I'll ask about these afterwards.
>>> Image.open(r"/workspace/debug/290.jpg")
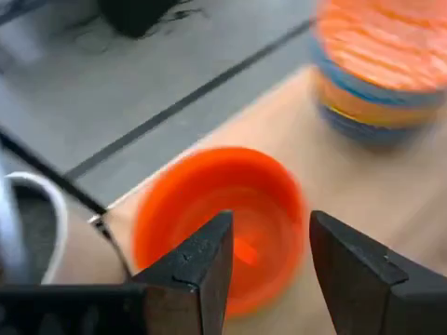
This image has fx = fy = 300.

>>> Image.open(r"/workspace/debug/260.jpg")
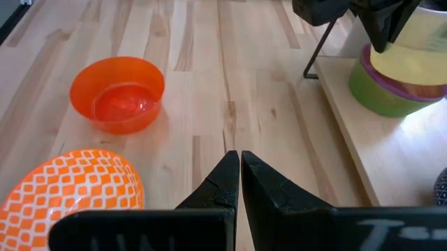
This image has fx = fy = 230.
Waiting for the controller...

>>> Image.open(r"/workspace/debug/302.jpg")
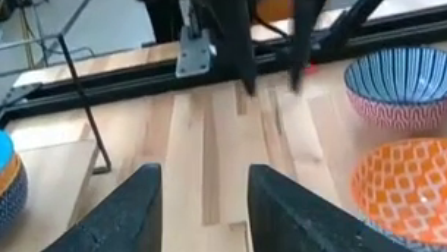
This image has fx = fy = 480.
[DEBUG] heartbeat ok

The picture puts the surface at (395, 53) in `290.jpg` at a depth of 20.9 cm.
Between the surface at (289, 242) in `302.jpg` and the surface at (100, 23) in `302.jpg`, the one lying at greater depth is the surface at (100, 23) in `302.jpg`.
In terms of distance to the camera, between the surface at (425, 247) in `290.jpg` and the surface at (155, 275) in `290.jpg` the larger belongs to the surface at (425, 247) in `290.jpg`.
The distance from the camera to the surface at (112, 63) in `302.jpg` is 79.9 cm.
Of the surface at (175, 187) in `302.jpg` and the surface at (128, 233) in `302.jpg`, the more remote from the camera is the surface at (175, 187) in `302.jpg`.
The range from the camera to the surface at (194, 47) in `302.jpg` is 75.8 cm.
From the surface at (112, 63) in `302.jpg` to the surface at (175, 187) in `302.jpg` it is 35.6 cm.
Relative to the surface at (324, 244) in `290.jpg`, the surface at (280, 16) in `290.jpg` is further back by 197.9 cm.
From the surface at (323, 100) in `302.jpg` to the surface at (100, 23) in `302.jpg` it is 322.5 cm.
